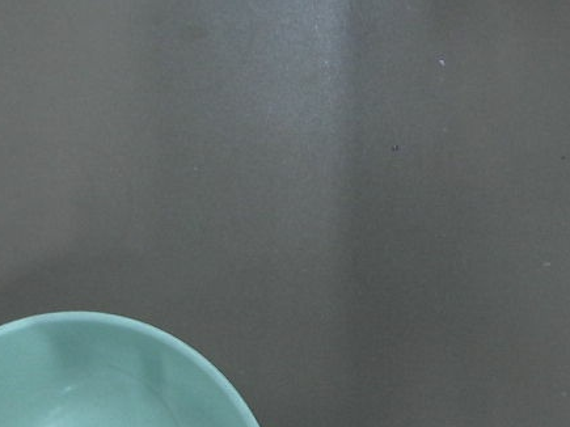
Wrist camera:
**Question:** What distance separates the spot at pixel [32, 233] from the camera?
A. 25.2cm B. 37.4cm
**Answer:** A

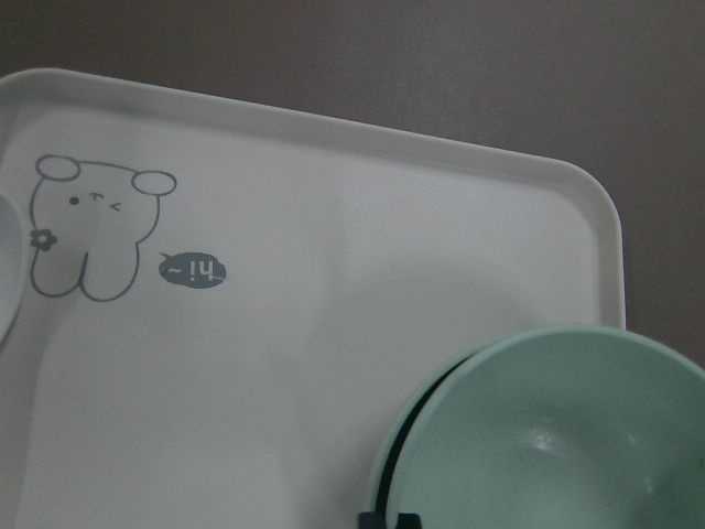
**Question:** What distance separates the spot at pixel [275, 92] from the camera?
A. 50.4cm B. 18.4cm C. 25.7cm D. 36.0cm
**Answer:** C

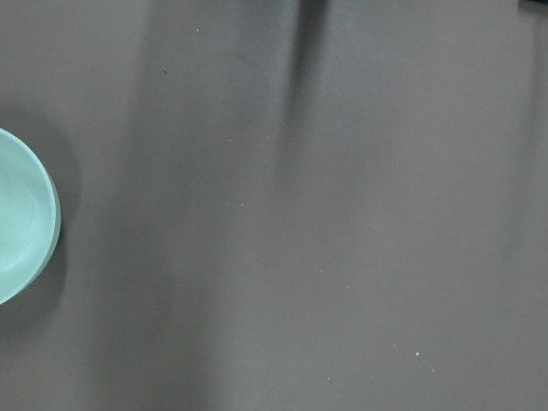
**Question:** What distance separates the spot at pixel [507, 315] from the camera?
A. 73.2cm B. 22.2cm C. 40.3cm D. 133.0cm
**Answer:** C

